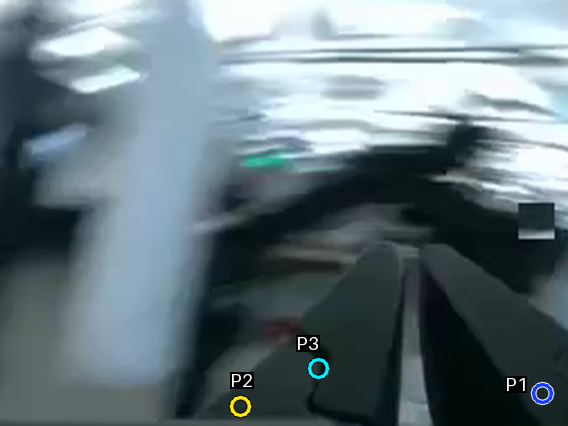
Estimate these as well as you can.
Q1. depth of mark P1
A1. 64 mm

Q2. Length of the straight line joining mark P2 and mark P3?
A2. 10 mm

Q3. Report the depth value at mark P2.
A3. 62 mm

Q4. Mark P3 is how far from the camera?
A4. 69 mm

